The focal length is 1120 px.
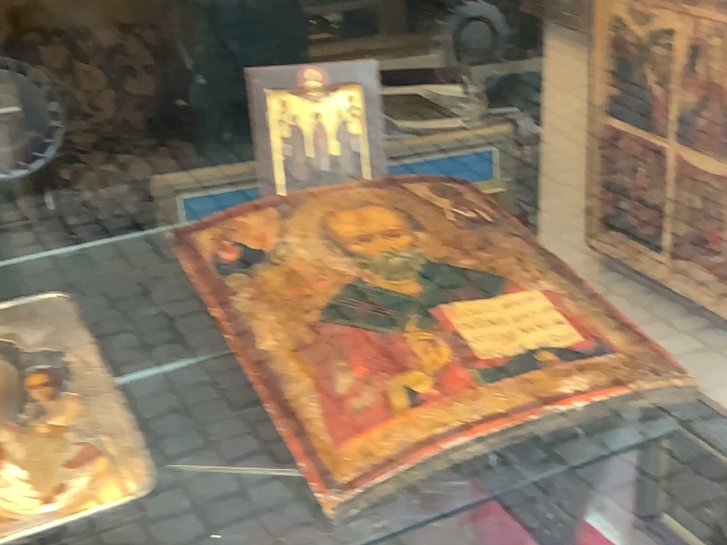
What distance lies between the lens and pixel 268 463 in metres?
0.85

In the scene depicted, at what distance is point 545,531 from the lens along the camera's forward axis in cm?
98

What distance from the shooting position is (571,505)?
99 centimetres

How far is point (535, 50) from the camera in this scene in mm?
789

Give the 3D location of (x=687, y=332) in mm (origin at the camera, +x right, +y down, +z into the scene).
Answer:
(388, 72, 1319)

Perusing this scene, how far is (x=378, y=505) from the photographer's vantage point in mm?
915

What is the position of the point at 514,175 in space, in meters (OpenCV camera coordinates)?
(0.11, -0.07, 0.84)

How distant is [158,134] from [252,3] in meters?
0.10

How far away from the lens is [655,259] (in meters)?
0.93

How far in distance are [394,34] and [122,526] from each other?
47cm

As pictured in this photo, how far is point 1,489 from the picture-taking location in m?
0.93

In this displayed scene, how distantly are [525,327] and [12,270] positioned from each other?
1.70 ft

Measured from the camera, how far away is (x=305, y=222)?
0.82 metres

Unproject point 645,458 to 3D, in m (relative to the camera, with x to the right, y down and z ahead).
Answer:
(0.26, 0.17, 1.02)

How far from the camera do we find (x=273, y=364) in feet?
2.61
